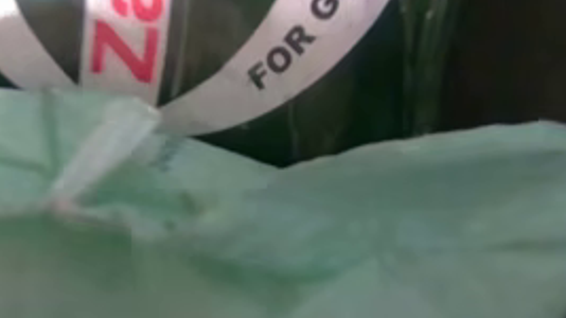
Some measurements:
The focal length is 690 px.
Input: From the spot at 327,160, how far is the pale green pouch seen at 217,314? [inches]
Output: 0.6in
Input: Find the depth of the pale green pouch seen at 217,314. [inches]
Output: 2.0in
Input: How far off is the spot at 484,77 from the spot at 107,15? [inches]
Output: 1.9in
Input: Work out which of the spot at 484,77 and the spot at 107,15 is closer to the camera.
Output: the spot at 107,15
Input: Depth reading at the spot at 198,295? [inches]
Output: 2.0in
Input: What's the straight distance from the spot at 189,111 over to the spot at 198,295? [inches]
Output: 1.1in
